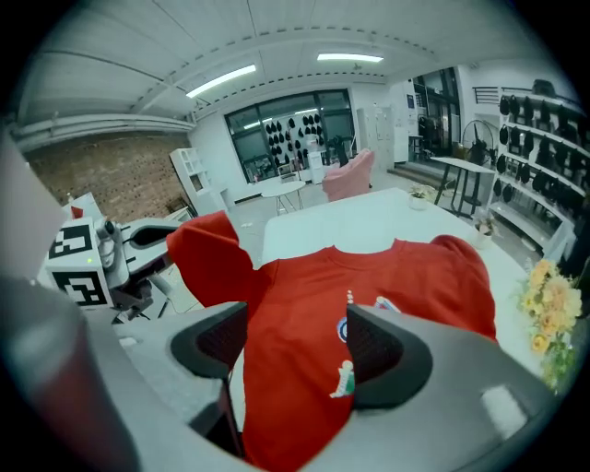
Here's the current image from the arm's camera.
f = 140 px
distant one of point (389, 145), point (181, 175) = Point (389, 145).
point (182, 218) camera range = 2.0 metres.
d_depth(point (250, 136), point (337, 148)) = 1.0 metres.
